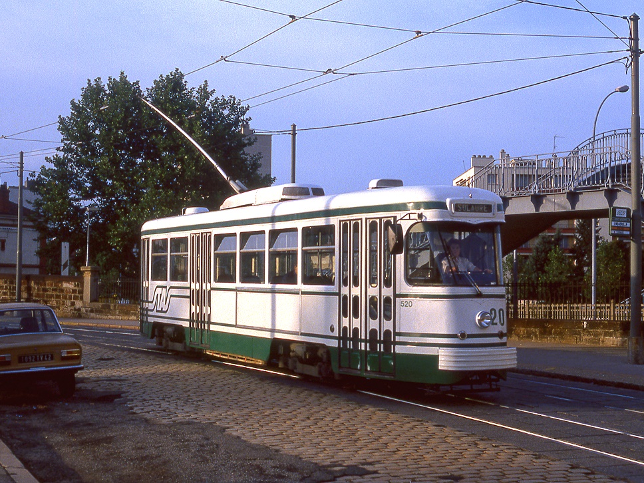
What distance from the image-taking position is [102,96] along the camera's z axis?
144 ft

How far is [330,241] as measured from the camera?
13891mm

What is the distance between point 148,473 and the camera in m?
7.98

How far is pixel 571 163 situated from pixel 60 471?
62.0ft

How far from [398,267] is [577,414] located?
307 centimetres

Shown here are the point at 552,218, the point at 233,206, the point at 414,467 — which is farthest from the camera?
the point at 552,218

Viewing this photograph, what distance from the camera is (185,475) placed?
7.82 metres

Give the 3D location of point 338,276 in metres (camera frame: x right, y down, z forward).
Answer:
(0.25, 0.53, 13.67)

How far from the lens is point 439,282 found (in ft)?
40.5

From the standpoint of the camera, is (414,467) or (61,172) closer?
(414,467)

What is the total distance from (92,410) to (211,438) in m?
3.05

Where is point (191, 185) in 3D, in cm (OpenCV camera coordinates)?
(-603, -258, 4170)

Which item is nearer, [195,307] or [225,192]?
[195,307]

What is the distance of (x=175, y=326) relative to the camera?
19.2 metres

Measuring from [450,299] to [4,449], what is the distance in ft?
19.9

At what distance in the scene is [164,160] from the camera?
41354 mm

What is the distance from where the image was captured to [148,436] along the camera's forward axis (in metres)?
9.78

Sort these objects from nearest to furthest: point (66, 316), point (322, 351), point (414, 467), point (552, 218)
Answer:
1. point (414, 467)
2. point (322, 351)
3. point (552, 218)
4. point (66, 316)

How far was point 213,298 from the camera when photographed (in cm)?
1749

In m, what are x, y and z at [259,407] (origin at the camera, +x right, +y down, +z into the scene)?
(-0.83, 2.20, 11.92)

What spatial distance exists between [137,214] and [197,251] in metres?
22.5

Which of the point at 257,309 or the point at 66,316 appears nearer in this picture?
the point at 257,309

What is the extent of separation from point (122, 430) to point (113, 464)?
1873 mm
